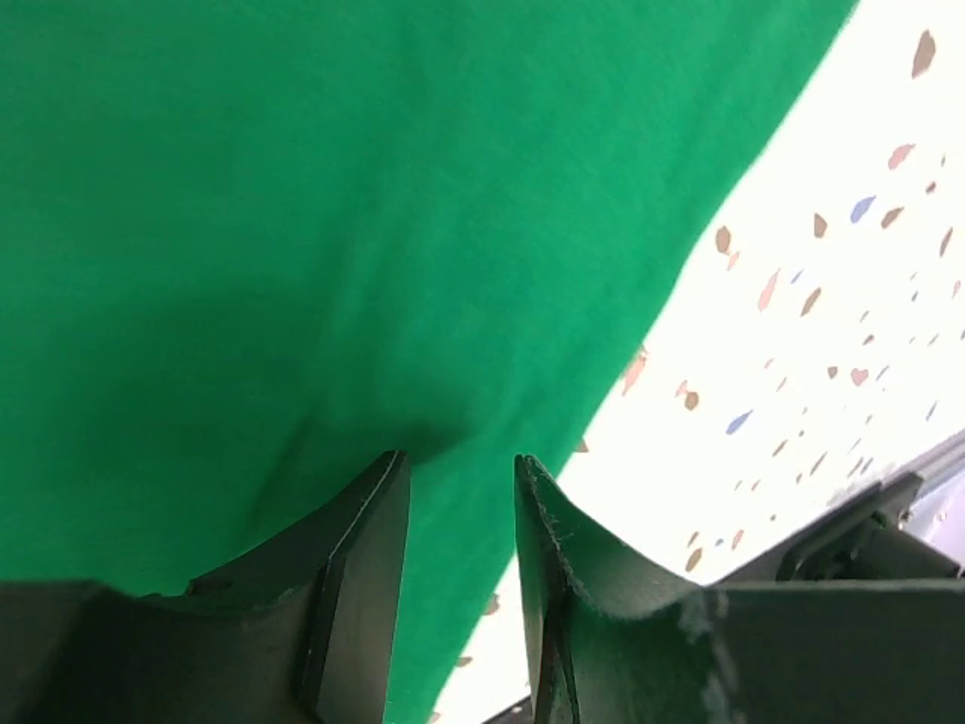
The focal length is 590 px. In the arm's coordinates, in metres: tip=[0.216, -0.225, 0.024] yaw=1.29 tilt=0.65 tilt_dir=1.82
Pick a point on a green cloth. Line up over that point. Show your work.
Green cloth: pixel (317, 234)
Spot straight below the gripper: (431, 434)
Offset right in the image ≈ -0.024 m
Offset up in the image ≈ 0.060 m
Image right, in the arm's axes = (cos(yaw), sin(yaw)) = (cos(1.29), sin(1.29)) = (0.277, 0.961)
Image up, in the arm's axes = (-sin(yaw), cos(yaw)) = (-0.961, 0.277)
Move = offset right * image right + offset up * image up = -0.024 * (0.277, 0.961) + 0.060 * (-0.961, 0.277) = (-0.064, -0.006) m
Goal = tip + move = (0.216, -0.225) + (-0.064, -0.006) = (0.152, -0.231) m
Distance to move = sqrt((-0.064)^2 + (-0.006)^2) = 0.064 m
Lined up to begin with (within 0.02 m)? 0.064 >= 0.02, so no
